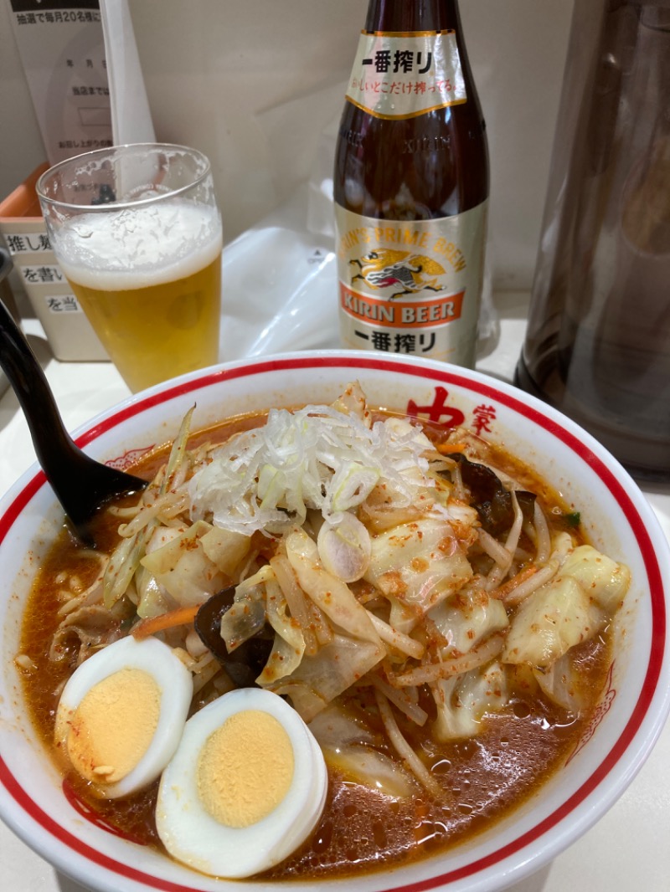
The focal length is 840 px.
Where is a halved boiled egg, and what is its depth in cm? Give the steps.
Location: (242, 786)
Endpoints: (201, 869), (283, 700)
Apparent size = √((283 − 201)² + (869 − 700)²) = 188 px
Physical size ≈ 5.2 cm
Distance = focal length × physical size / apparent size = 840 × 5.2 / 188 = 23.2 cm
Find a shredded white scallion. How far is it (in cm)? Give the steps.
Location: (307, 470)
Endpoints: (189, 491), (429, 445)
Apparent size = √((429 − 189)² + (491 − 445)²) = 244 px
Physical size ≈ 7.9 cm
Distance = focal length × physical size / apparent size = 840 × 7.9 / 244 = 27.2 cm
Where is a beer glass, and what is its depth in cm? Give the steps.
Location: (141, 253)
Endpoints: (110, 148), (176, 373)
Apparent size = √((176 − 110)² + (373 − 148)²) = 234 px
Physical size ≈ 9.8 cm
Distance = focal length × physical size / apparent size = 840 × 9.8 / 234 = 35.2 cm
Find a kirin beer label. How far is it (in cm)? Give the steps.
Location: (412, 284)
Endpoints: (337, 250), (478, 314)
Apparent size = √((478 − 337)² + (314 − 250)²) = 155 px
Physical size ≈ 6.3 cm
Distance = focal length × physical size / apparent size = 840 × 6.3 / 155 = 34.1 cm
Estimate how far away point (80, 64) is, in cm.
38.5
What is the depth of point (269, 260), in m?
0.428
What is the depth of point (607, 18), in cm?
29.4
